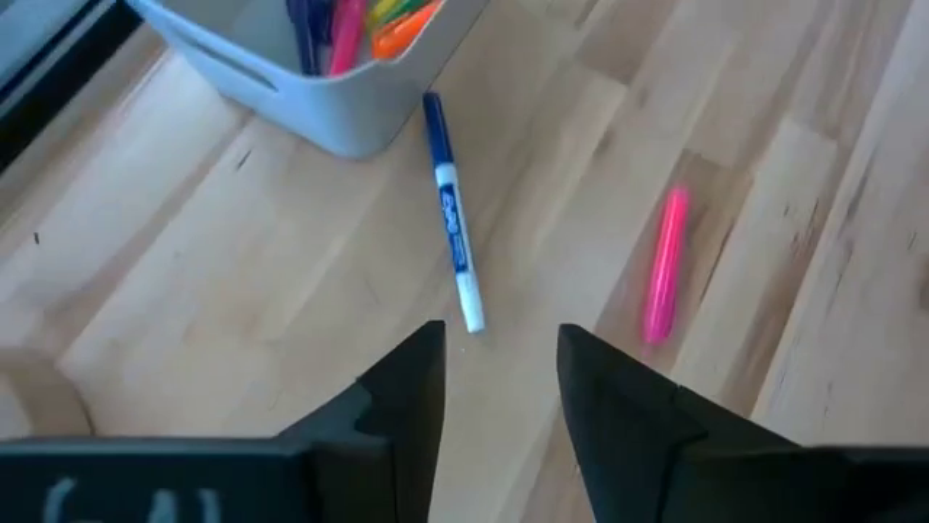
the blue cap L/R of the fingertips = left
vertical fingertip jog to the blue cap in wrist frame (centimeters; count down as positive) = -4
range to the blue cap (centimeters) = 26
